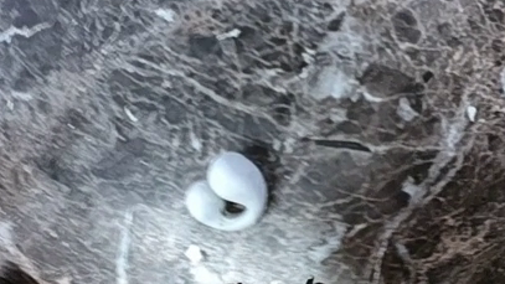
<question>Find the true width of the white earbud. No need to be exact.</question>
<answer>20 mm</answer>
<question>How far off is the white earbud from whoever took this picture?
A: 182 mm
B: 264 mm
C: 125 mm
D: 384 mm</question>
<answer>C</answer>
